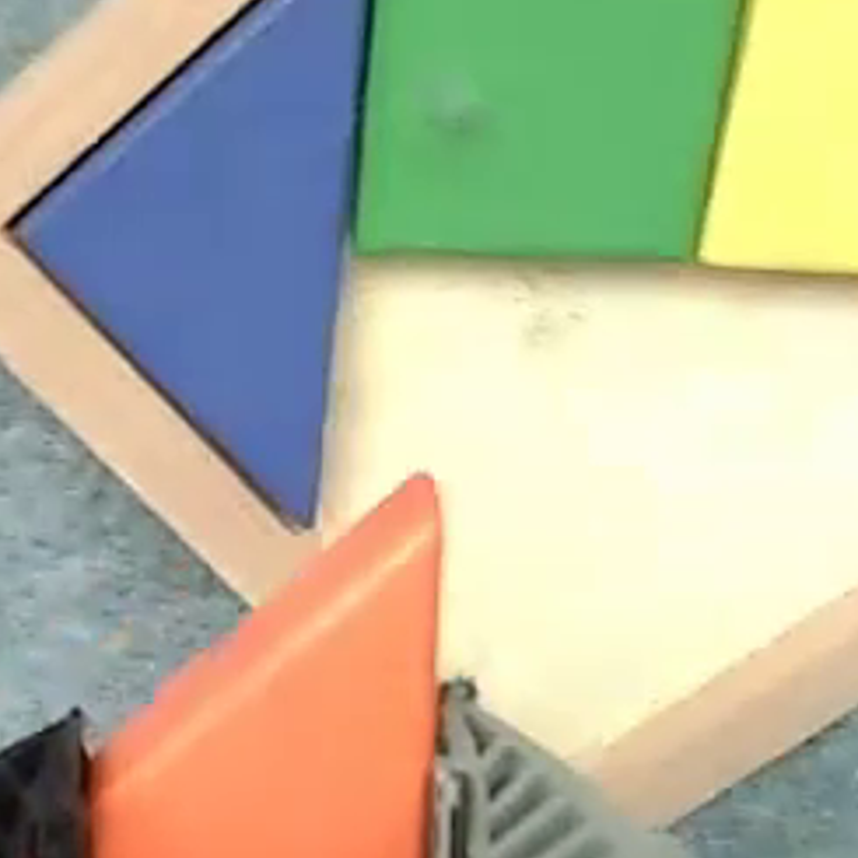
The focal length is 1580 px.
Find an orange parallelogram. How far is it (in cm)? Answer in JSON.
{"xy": [260, 800], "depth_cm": 12.4}
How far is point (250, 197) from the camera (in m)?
0.160
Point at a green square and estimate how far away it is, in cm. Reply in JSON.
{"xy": [555, 29], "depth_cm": 15.2}
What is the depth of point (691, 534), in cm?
18.5
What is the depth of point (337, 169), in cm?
15.8
